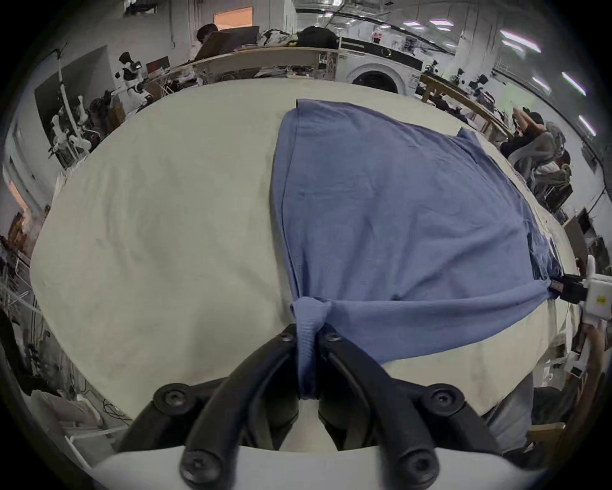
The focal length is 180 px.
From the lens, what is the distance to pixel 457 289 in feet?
0.545

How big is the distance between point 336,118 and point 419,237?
0.242 m

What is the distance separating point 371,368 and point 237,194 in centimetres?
19.7

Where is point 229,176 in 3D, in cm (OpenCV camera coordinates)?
(-9.4, -8.4, 19.8)

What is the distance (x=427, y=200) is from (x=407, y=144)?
126 millimetres

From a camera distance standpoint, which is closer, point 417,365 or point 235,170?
point 417,365

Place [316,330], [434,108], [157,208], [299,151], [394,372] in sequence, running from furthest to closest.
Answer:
[434,108] > [299,151] > [157,208] > [394,372] > [316,330]

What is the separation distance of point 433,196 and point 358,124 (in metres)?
0.176

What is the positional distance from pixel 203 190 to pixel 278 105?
280 millimetres

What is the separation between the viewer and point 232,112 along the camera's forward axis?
0.295 m

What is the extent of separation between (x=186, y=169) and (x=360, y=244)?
0.795 feet

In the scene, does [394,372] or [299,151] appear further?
[299,151]

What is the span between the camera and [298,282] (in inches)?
6.29

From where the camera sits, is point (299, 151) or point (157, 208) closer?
point (157, 208)

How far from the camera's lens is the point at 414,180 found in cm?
22.4

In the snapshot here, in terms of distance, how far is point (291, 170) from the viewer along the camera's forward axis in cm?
20.7

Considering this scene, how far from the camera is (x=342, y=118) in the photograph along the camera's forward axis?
0.267 meters

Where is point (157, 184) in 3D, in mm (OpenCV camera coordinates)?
(-202, -83, 183)

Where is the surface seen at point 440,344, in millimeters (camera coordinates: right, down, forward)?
(150, 110, 147)

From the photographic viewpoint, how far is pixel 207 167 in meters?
0.203

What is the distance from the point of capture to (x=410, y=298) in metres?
0.158

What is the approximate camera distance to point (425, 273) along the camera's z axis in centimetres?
16.5

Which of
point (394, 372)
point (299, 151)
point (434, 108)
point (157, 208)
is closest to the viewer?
point (394, 372)
